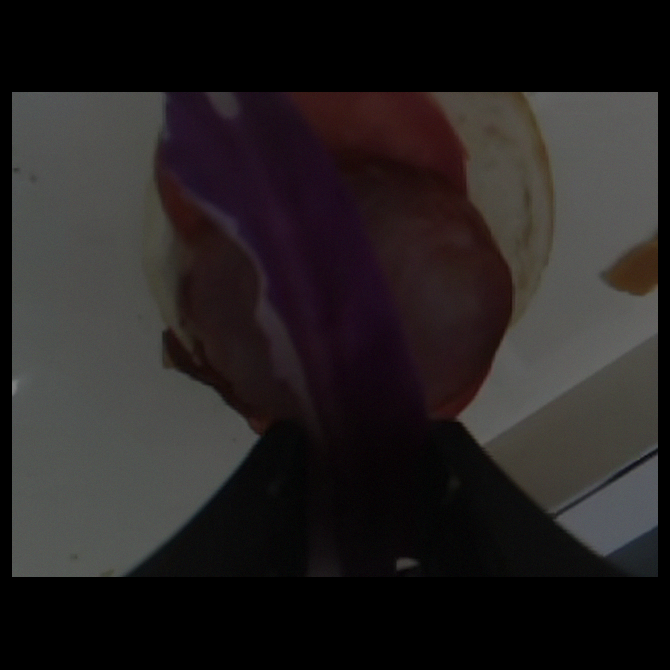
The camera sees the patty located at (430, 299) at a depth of 13.4 cm.
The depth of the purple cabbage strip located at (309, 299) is 10.0 cm.
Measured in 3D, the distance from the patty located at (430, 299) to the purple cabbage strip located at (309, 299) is 4.0 cm.
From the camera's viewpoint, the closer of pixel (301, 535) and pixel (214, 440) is pixel (301, 535).
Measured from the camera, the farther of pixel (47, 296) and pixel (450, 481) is pixel (47, 296).
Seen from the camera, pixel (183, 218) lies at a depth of 13.6 cm.
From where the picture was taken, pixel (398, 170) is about 12.9 cm away.
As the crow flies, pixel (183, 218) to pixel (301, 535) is 6.1 cm.
